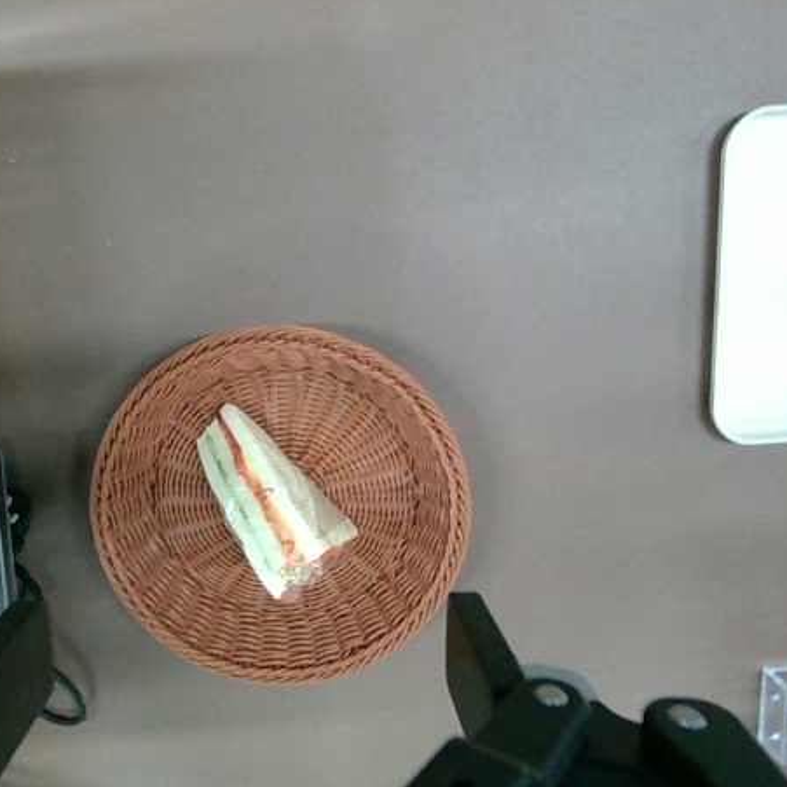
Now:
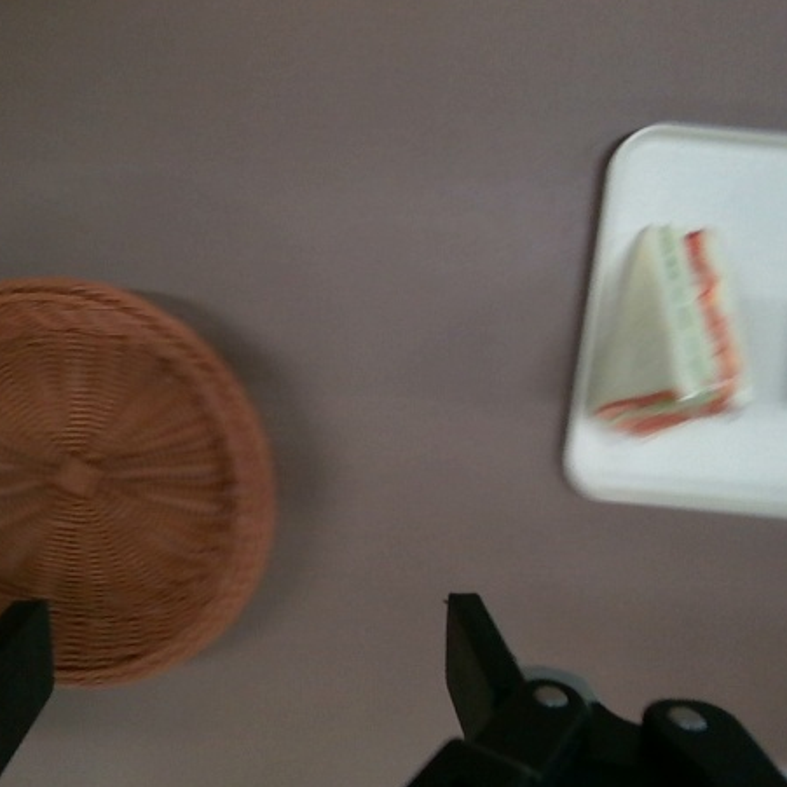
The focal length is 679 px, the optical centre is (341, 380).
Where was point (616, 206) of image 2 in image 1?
[731, 185]
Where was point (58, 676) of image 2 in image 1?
[289, 675]
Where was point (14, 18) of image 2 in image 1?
[172, 96]
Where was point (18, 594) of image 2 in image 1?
[241, 609]
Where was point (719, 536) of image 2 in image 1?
out of view
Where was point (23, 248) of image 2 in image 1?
[203, 302]
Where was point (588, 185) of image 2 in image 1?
[704, 170]
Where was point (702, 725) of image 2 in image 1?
on the gripper
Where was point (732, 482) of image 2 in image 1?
out of view
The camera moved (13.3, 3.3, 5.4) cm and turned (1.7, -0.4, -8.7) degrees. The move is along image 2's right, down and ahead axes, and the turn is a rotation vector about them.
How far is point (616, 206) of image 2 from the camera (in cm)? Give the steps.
In image 1: (731, 185)
Lens distortion: small
Corrected for the turn = (731, 185) rotated by (-1.7, 0.4, 8.7) degrees = (758, 267)
Disparity in x = 758 - 616 = 142 px
Pixels from centre = 758 - 341 = 417 px
Depth = (focal length * move right - pixels from centre * move ahead) / disparity = (679 * 13.3 - 417 * 5.4) / 142 = (9030.7 - 2251.8) / 142 = 6778.9 / 142 = 47.7 cm
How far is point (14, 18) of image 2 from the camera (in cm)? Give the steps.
In image 1: (172, 96)
Lens distortion: small
Corrected for the turn = (172, 96) rotated by (-1.7, 0.4, 8.7) degrees = (222, 98)
Disparity in x = 222 - 14 = 208 px
Pixels from centre = 222 - 341 = -119 px
Depth = (focal length * move right - pixels from centre * move ahead) / disparity = (679 * 13.3 - (-119) * 5.4) / 208 = (9030.7 - (-642.6)) / 208 = 9673.3 / 208 = 46.5 cm
